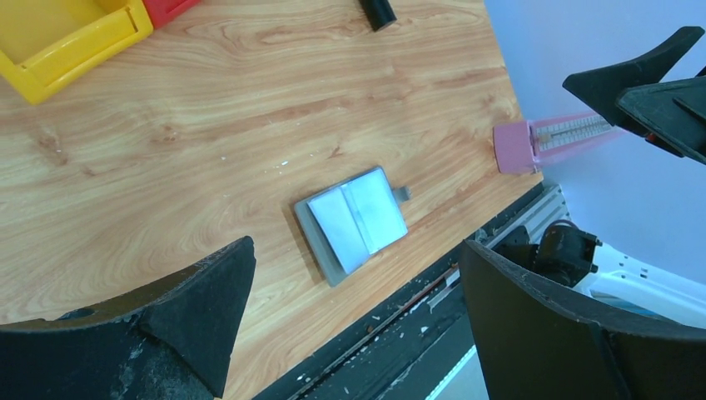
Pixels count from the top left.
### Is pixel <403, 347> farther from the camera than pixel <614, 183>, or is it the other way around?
Pixel <614, 183>.

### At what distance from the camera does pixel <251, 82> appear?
Approx. 409 millimeters.

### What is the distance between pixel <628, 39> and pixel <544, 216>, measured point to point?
Approx. 359 millimeters.

